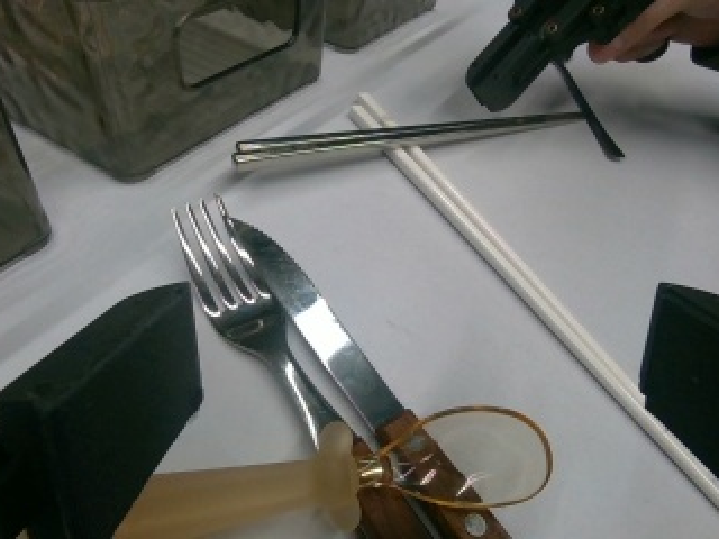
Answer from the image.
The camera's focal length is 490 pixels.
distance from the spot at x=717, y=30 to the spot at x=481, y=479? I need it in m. 0.298
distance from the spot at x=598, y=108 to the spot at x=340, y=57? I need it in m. 0.184
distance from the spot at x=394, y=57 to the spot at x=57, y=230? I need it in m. 0.247
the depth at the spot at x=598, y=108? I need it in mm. 336
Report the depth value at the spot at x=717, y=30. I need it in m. 0.277
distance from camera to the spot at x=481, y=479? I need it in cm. 14.5
